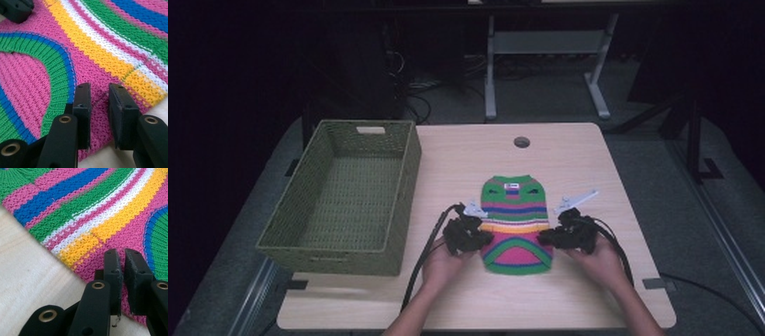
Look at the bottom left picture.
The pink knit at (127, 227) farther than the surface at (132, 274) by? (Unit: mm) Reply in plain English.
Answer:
My estimate is 36 mm.
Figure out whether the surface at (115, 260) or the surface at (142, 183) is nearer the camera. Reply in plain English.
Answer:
The surface at (115, 260), by the look of it.
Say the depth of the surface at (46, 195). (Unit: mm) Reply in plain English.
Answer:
Close to 127 mm.
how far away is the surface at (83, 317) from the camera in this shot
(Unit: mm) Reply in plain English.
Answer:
About 52 mm.
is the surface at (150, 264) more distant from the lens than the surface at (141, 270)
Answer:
Yep
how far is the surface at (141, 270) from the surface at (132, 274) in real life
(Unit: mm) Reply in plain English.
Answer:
The distance is about 5 mm.
